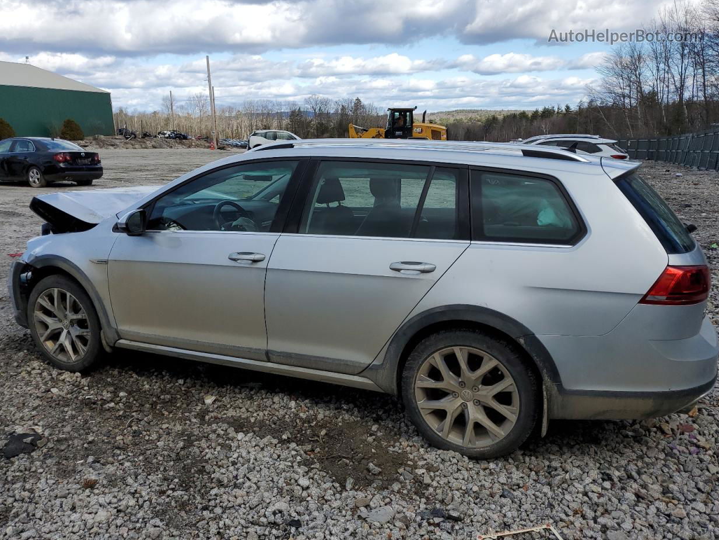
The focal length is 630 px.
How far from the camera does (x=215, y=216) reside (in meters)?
4.17

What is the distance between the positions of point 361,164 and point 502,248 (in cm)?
106

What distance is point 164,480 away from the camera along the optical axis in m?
3.31

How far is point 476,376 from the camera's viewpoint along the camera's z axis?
130 inches

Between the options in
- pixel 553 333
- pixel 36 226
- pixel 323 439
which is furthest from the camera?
pixel 36 226

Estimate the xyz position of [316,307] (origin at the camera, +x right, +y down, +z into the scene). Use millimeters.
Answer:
(-248, 218, 3629)

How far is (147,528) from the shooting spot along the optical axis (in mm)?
2921

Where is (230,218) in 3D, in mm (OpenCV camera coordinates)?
(-843, -340, 4134)

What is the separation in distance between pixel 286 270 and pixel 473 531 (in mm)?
1715

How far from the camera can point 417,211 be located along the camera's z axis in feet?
11.5

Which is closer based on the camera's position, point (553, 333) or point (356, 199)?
point (553, 333)

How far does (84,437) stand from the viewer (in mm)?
3753

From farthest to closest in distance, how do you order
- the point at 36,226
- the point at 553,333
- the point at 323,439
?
1. the point at 36,226
2. the point at 323,439
3. the point at 553,333

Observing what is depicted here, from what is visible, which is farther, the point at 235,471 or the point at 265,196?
the point at 265,196

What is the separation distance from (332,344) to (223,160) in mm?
1465

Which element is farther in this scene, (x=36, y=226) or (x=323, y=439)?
(x=36, y=226)

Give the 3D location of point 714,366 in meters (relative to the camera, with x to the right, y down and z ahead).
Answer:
(1.82, 0.49, 3.22)

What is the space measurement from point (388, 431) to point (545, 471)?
3.10 feet

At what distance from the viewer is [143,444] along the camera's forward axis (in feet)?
12.0

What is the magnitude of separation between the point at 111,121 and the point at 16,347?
7068 centimetres

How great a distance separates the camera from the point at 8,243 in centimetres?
995

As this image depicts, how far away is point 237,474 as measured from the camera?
3.35 m

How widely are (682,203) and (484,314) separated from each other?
44.6 ft
